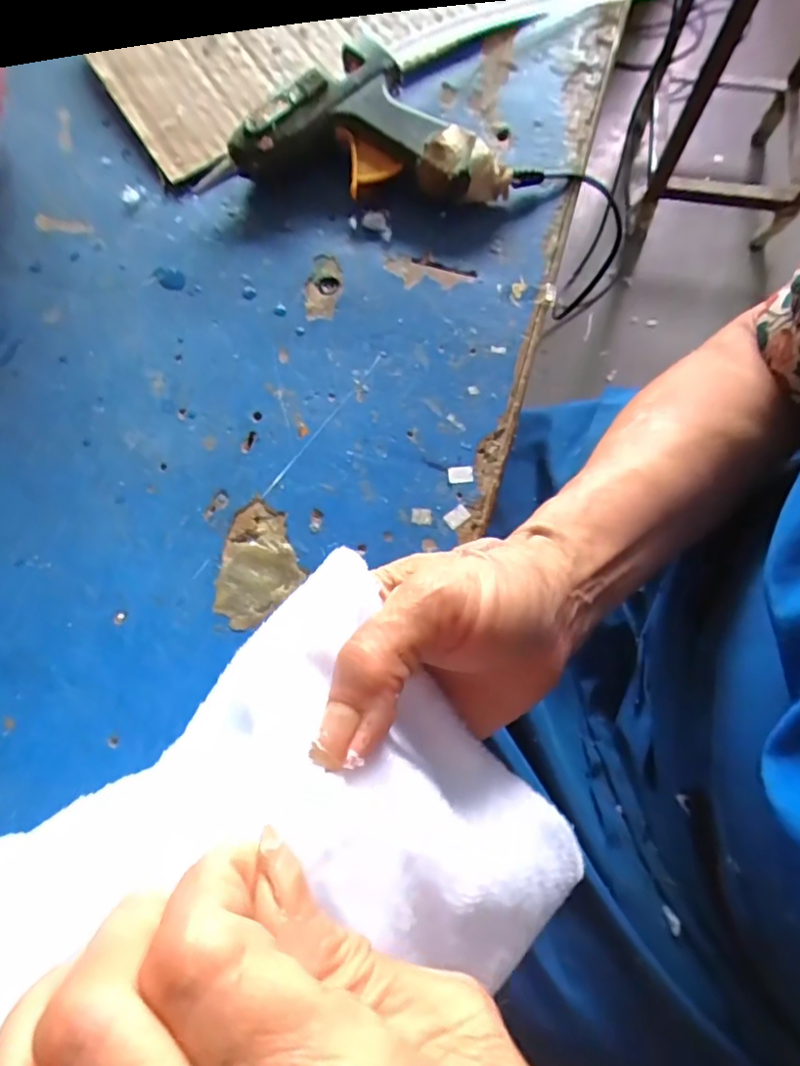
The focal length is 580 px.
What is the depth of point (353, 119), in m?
0.321
